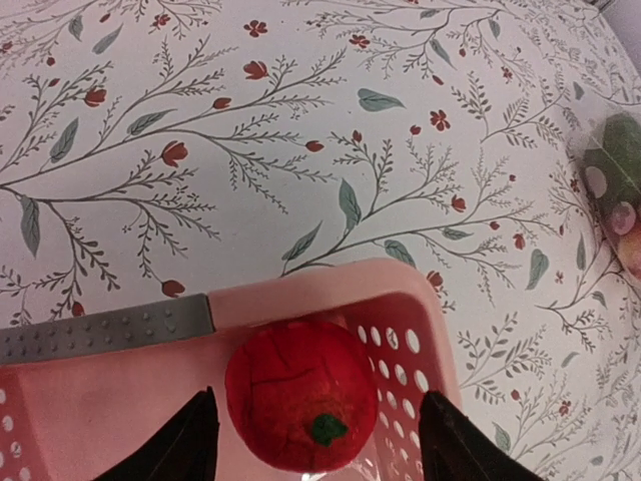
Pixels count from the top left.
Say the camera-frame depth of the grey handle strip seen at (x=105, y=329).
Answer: That's 3.1in.
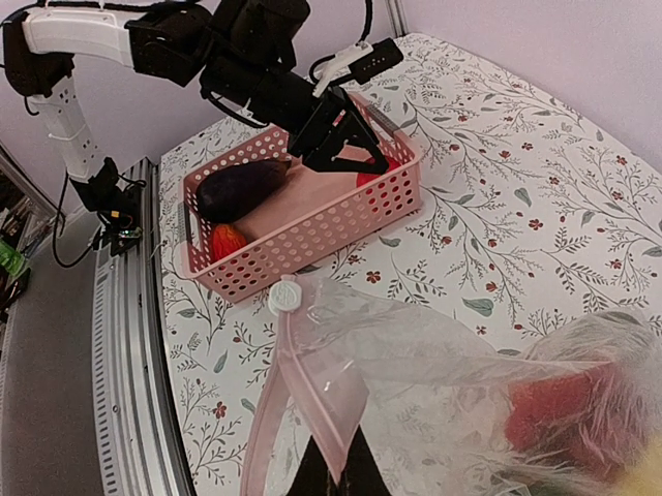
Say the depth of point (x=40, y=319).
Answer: That's 21.5in.
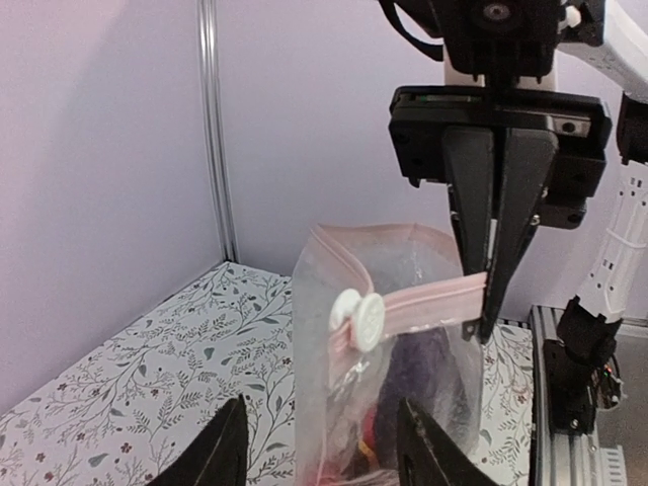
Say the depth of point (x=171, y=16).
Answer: That's 22.9in.
